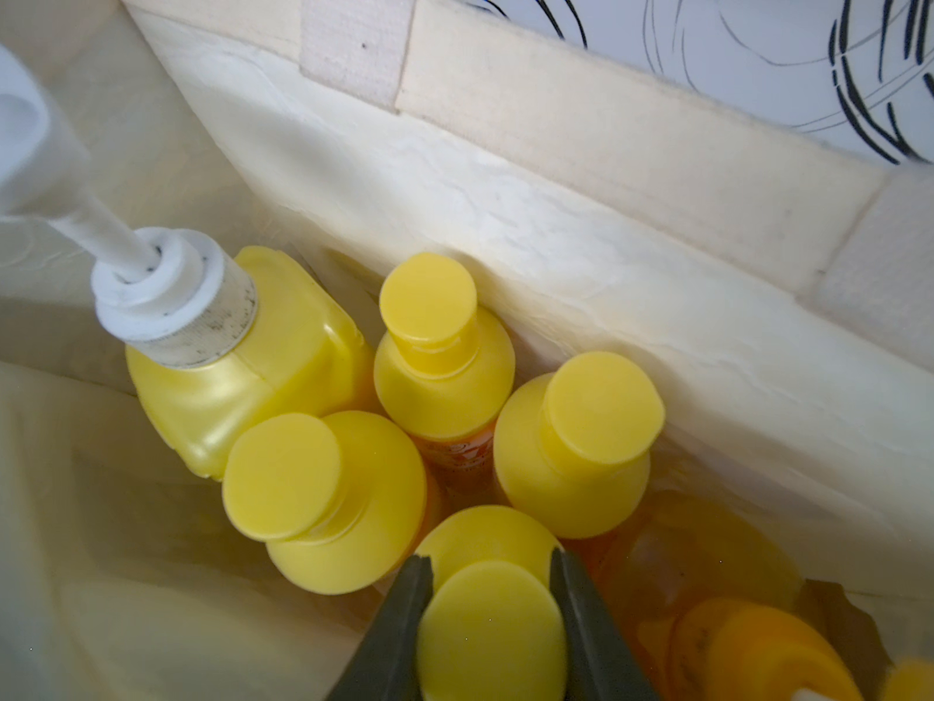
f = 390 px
**Relative to the yellow white-pump bottle at (254, 363), which way is the orange pump bottle at (745, 642) in the photo: right or left?**
right

**The yellow white-pump bottle at (254, 363) stays where it is. Does the orange pump bottle at (745, 642) need to move up or down in the image to get there?**
up

